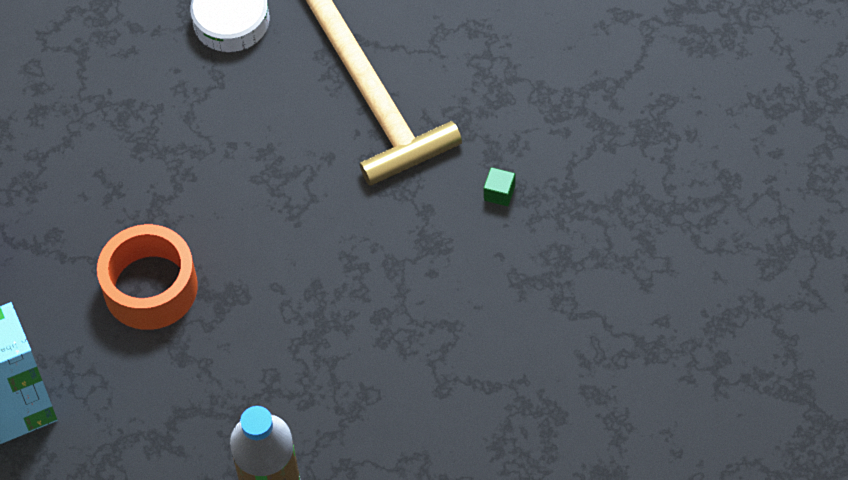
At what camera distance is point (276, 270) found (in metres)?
2.740

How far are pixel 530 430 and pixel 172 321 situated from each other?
39.3cm

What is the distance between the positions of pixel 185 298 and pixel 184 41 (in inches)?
13.36

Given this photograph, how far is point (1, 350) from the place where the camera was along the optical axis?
2527 mm

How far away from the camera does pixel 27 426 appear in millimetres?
2647

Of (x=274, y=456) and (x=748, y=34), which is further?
(x=748, y=34)

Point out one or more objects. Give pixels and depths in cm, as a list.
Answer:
- bottle (263, 447): 249.7 cm

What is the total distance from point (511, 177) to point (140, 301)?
1.354ft

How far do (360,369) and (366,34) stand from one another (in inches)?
16.31

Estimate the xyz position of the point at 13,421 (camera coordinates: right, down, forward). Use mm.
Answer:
(-415, 183, 2627)

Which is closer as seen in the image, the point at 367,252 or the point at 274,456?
the point at 274,456

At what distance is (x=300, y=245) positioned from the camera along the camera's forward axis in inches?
108.43

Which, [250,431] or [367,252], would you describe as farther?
[367,252]

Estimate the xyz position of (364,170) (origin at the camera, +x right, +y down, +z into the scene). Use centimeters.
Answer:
(-6.3, -7.4, 277.2)

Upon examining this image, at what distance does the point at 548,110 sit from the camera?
2.824 m

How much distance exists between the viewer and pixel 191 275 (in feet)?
8.836

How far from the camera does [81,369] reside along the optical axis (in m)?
2.693

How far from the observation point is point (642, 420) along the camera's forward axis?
2.637 meters
